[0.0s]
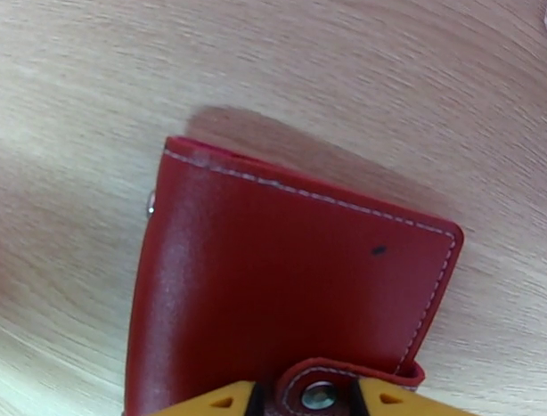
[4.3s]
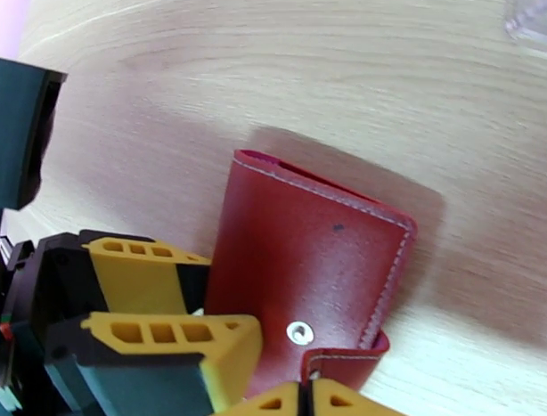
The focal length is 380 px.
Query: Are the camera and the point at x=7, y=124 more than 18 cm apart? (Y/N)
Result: N.
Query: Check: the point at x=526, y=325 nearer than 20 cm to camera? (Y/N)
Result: Y.
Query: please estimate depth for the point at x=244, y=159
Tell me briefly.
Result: Maybe 13.7 cm.
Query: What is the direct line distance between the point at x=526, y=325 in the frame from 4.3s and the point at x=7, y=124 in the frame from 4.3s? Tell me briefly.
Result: Just about 16.9 cm.
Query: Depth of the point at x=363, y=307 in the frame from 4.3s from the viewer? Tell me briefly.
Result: 11.6 cm from the camera.
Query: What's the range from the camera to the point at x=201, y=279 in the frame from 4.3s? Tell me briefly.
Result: 16.6 cm.
